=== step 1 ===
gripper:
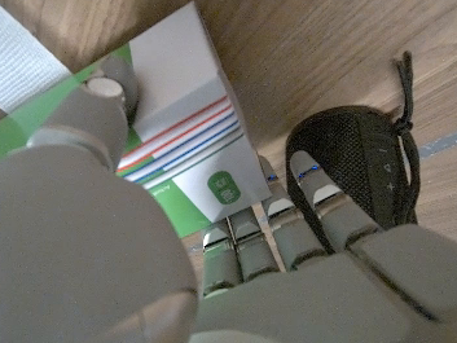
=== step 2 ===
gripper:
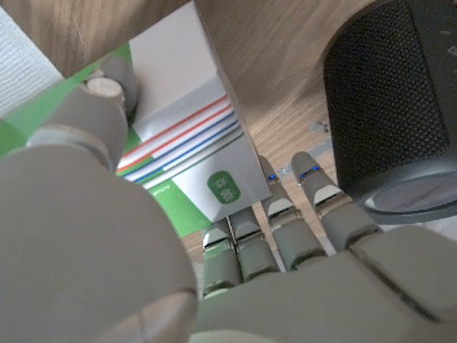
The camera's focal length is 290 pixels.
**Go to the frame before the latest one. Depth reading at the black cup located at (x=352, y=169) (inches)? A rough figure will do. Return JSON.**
{"estimate_in": 7}

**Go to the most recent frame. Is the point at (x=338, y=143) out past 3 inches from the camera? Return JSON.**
{"estimate": true}

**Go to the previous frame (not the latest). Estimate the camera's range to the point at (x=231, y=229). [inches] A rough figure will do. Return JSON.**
{"estimate_in": 6}

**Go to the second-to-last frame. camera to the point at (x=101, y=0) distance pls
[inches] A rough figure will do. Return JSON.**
{"estimate_in": 6}

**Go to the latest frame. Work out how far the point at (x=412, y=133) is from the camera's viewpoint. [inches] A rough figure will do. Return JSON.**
{"estimate_in": 5}

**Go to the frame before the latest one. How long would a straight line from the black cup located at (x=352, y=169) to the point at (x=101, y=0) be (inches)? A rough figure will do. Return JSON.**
{"estimate_in": 6}

